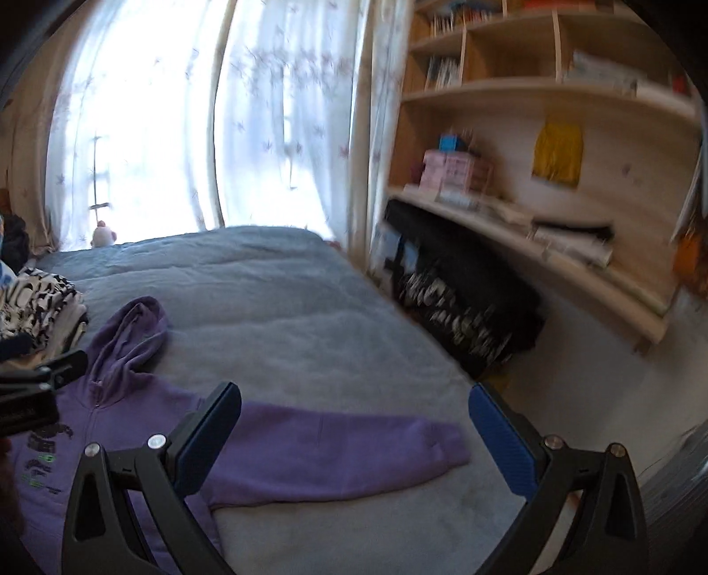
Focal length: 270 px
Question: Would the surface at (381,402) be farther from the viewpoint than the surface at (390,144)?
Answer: nope

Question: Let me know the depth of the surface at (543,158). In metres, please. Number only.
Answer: 0.66

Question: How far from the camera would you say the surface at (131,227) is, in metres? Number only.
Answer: 1.00

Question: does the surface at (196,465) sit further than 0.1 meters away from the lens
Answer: nope

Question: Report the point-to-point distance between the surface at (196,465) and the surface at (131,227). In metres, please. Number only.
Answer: 1.51

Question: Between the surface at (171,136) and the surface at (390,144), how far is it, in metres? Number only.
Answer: 1.04

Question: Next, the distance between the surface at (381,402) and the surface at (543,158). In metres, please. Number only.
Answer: 0.93

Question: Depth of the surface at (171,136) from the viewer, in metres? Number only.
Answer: 0.84

